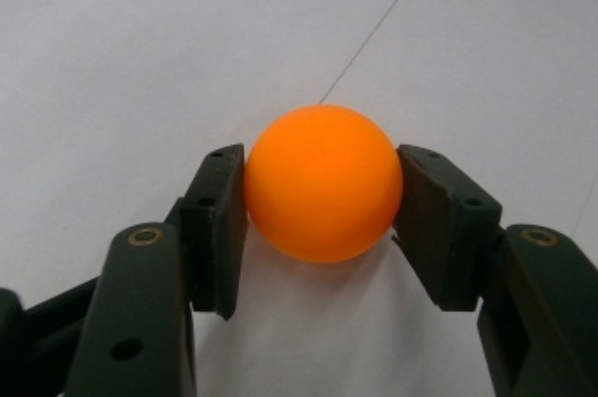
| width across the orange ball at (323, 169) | 1.5 inches |
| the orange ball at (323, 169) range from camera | 3.5 inches |
